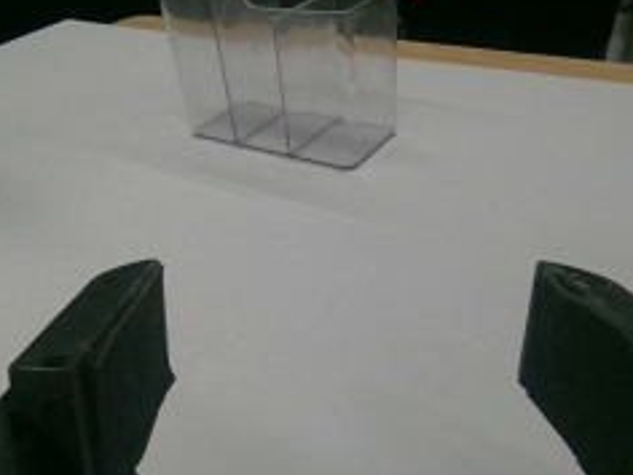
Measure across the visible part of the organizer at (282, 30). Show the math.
Physical size ≈ 13.2 cm
Opposite edges: (178, 67), (395, 67)
Size in pixels = 395 - 178 = 217 px
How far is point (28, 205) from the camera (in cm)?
34.2
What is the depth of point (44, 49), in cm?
58.2
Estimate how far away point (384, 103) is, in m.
0.34
